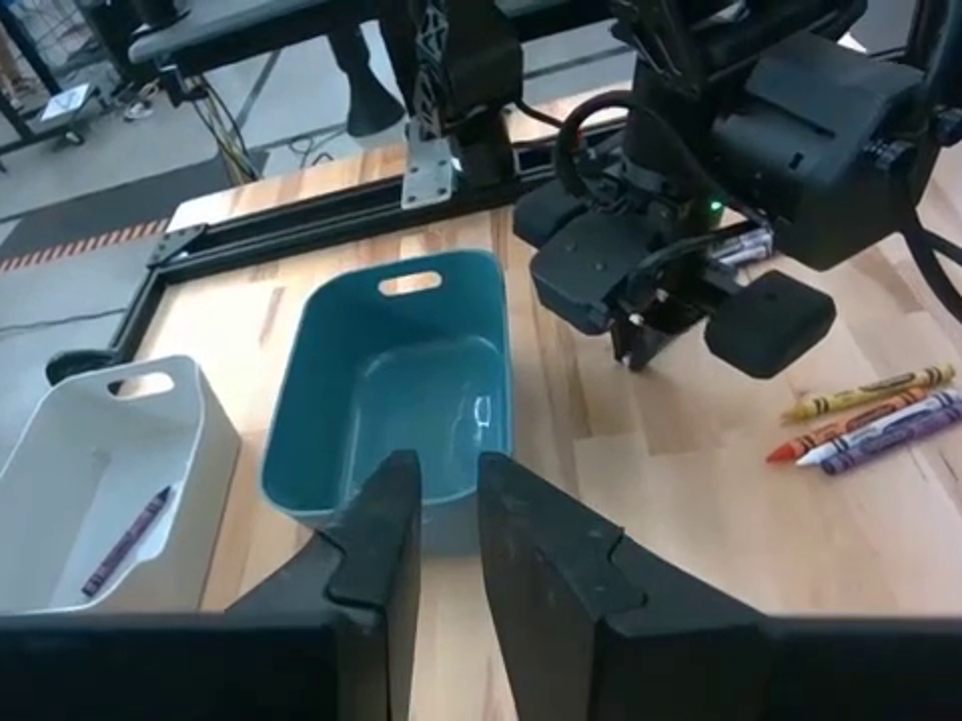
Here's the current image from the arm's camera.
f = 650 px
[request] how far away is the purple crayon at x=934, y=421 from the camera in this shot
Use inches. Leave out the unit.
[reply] 13.5
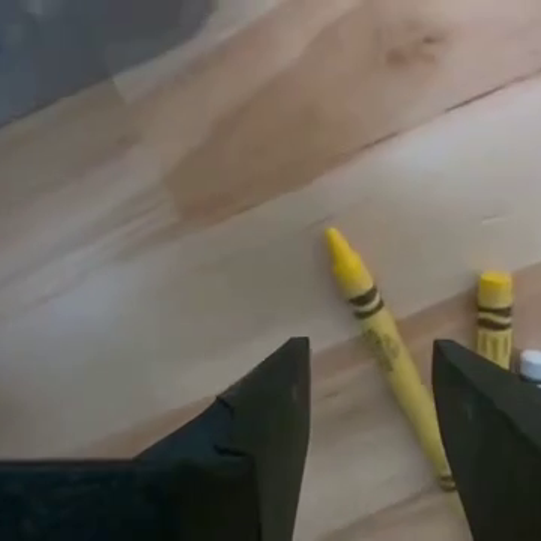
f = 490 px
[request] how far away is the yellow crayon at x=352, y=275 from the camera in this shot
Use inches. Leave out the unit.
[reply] 4.9
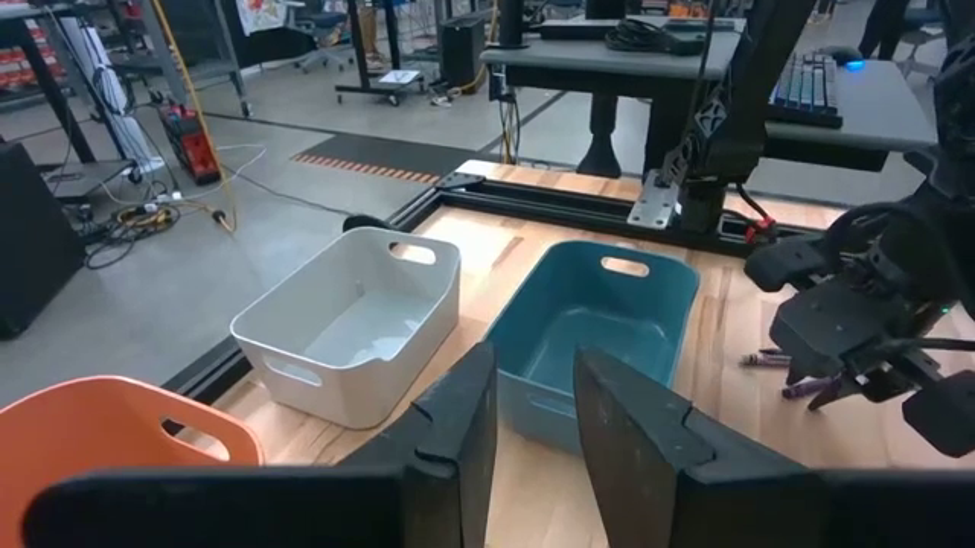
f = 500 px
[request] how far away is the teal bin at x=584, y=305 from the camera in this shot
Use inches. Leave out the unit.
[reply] 20.6
